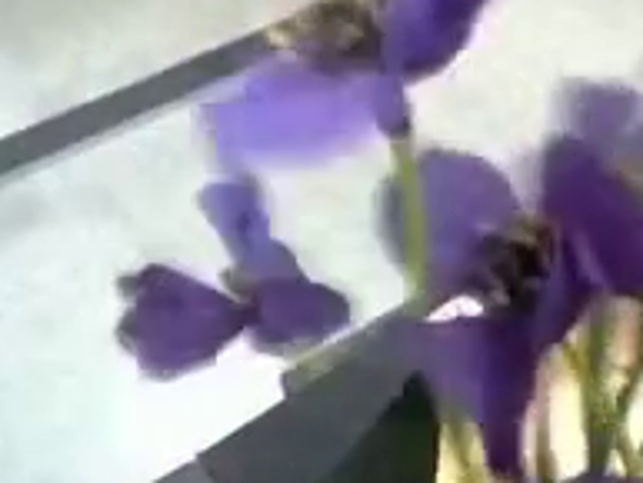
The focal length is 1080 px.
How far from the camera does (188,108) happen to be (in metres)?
1.807

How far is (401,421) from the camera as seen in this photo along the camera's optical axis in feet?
0.292

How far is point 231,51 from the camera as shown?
6.167ft

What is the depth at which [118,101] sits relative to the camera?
1.838 m

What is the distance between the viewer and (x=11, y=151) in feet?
5.892

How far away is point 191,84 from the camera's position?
183.9cm

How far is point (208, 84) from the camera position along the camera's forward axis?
1.836 m

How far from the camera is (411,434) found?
0.092 m

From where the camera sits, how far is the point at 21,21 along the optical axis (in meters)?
1.973

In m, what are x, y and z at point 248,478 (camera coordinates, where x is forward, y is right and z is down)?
(0.075, -0.004, 0.016)
